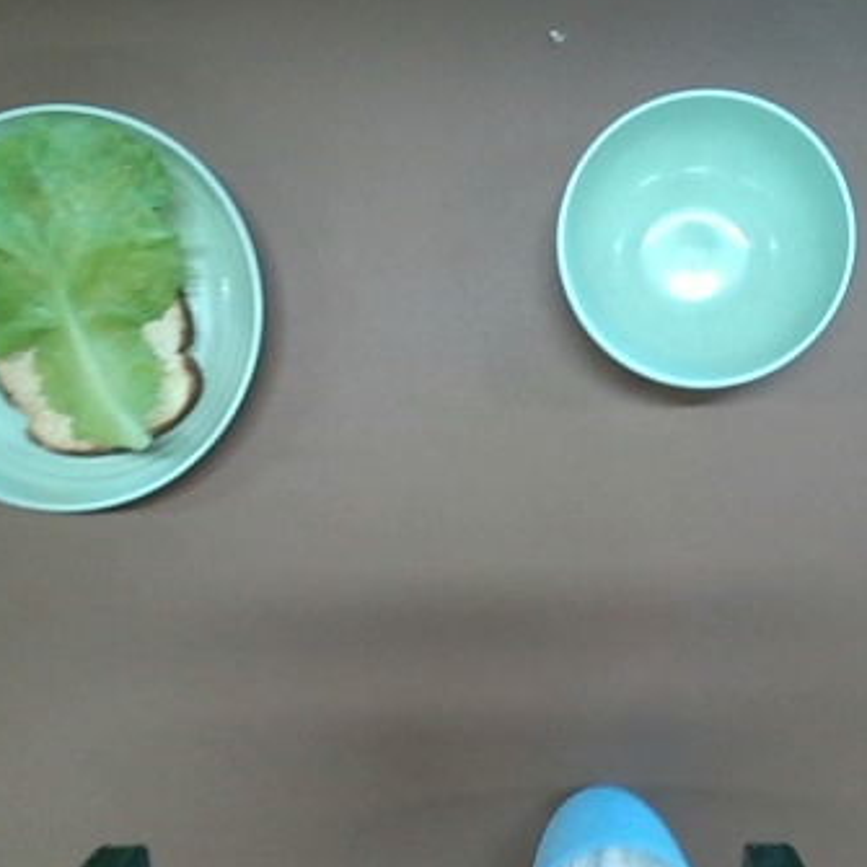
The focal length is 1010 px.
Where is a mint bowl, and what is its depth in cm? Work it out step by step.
Pixel: (707, 210)
Opposite edges: (706, 89), (706, 389)
Size in pixels = 389 - 89 = 300 px
Physical size ~ 13.7 cm
Depth = focal length * physical size / size in pixels = 1010 * 13.7 / 300 = 46.1 cm
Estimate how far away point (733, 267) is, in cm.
49.5
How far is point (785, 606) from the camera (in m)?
0.515
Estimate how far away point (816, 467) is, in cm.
51.1
